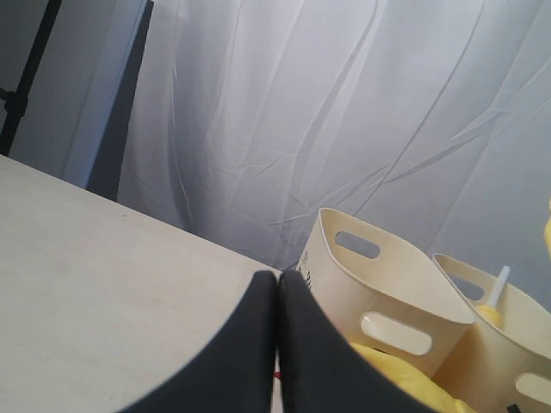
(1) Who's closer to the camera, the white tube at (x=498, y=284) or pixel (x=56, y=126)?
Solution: The white tube at (x=498, y=284)
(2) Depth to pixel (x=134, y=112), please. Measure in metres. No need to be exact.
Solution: 0.93 m
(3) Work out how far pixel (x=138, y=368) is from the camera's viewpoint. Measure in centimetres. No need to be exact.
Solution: 40 cm
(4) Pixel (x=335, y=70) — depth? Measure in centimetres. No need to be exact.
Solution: 77 cm
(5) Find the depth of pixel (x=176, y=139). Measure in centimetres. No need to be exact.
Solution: 92 cm
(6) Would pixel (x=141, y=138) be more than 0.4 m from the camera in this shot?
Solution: Yes
